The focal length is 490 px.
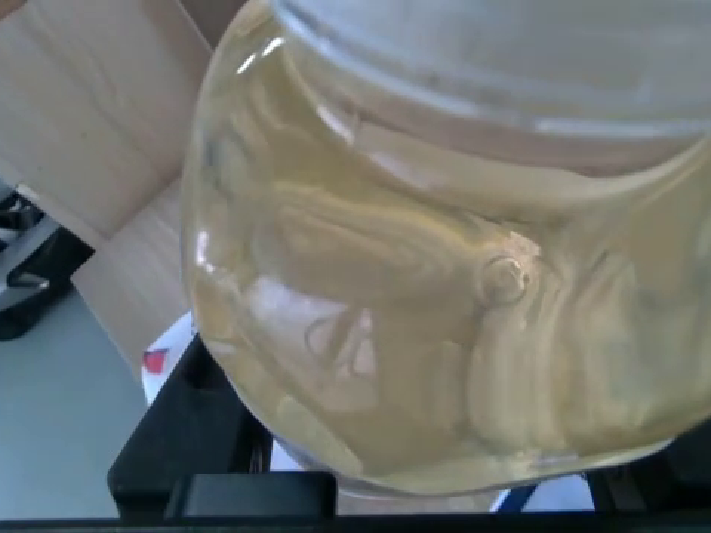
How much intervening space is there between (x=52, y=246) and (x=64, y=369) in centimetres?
39.2

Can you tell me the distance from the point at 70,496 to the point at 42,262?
2.425 feet

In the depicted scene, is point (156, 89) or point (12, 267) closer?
point (156, 89)

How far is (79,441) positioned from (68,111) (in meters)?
1.072

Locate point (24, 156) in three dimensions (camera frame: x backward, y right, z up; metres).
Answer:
(-0.566, -0.382, 0.128)

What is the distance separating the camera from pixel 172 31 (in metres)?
0.586

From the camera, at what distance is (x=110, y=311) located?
0.570 meters

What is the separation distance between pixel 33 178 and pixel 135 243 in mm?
134

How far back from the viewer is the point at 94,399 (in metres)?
1.389

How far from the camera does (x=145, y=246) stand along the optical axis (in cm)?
61.7

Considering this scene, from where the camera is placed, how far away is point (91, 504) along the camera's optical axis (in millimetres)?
1196

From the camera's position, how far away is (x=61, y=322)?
161.8 cm

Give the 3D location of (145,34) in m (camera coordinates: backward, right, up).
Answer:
(-0.571, -0.245, 0.272)

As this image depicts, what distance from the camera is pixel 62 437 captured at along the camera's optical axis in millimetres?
1338

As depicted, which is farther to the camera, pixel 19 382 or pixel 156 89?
pixel 19 382

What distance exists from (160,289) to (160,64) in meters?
0.277

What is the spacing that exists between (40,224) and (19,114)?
4.120 ft

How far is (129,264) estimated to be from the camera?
60.9 cm

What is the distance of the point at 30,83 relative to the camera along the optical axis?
0.534m

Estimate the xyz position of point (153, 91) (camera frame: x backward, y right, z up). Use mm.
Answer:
(-611, -252, 220)

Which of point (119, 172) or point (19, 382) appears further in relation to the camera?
point (19, 382)
